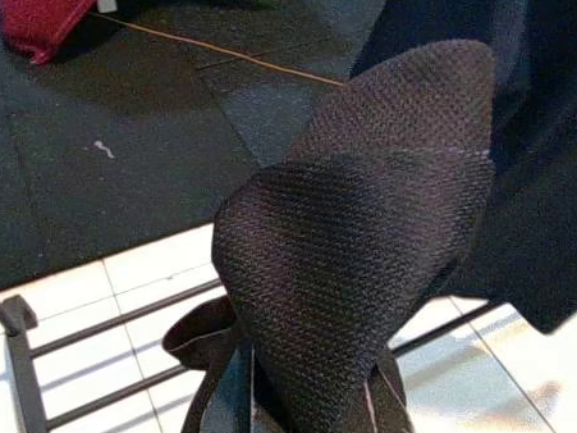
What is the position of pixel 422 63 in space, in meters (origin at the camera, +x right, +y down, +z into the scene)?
(0.023, -0.026, 0.091)

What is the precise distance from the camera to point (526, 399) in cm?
82.0

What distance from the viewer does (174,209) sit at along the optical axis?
0.97 metres

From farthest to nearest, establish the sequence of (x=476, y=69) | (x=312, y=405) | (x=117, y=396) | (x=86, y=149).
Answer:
(x=86, y=149) → (x=117, y=396) → (x=476, y=69) → (x=312, y=405)

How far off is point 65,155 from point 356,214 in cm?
106.6

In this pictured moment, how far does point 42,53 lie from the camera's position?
1188mm

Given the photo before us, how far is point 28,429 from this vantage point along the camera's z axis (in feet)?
2.02

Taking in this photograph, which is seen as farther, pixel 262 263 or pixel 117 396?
pixel 117 396

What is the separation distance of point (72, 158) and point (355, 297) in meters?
1.06

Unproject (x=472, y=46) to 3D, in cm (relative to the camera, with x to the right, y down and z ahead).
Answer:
(3.2, -2.9, 9.2)

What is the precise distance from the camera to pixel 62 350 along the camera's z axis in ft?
2.51

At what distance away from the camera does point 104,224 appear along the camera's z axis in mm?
926

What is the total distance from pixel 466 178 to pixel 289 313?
3.1 cm

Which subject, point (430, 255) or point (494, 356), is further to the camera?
point (494, 356)

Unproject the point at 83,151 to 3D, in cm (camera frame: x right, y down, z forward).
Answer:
(-41.7, -13.3, 103.5)

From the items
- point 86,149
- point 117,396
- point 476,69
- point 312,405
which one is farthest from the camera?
point 86,149

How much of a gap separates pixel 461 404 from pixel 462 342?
108mm

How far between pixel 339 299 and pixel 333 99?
1.78 inches

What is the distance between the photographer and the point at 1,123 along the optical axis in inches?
41.82

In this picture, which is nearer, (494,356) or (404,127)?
(404,127)

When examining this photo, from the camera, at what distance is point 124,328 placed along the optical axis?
80.2 cm

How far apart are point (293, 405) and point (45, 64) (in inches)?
52.26

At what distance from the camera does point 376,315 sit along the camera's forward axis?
2.57 inches
